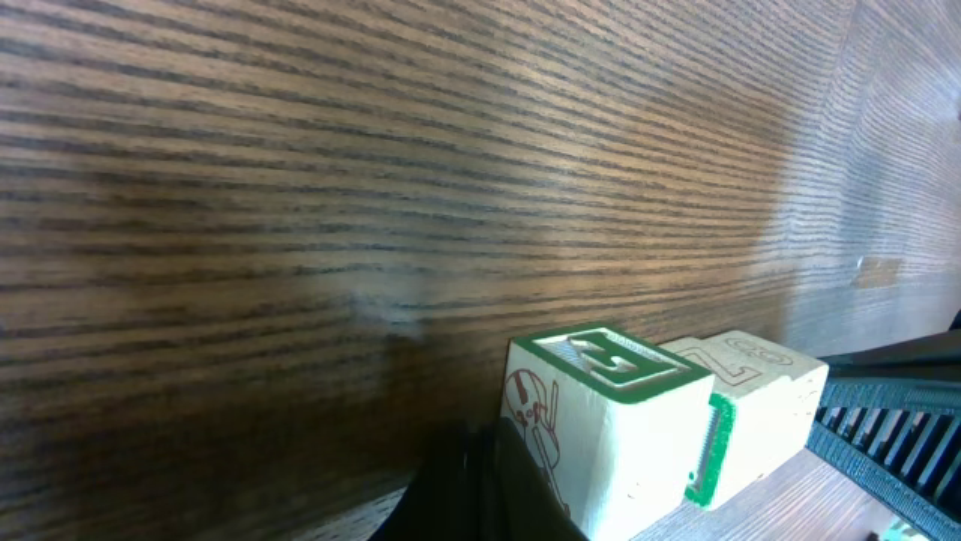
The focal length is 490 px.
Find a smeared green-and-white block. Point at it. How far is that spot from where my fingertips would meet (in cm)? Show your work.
Where the fingertips would meet: pixel (477, 445), depth ~ 9.5 cm
Smeared green-and-white block: pixel (605, 395), depth ~ 7.9 cm
Forward = object depth - fingertip depth = 7.9 - 9.5 = -1.6 cm
Right of the fingertips ~ 2.1 cm
Down from the fingertips ~ -1.4 cm
Straight-line distance = sqrt(forward**2 + right**2 + down**2) = sqrt((-1.6)**2 + 2.1**2 + (-1.4)**2) = 3.0 cm
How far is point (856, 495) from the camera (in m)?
0.423
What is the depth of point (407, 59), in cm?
7.0
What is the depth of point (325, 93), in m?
0.065
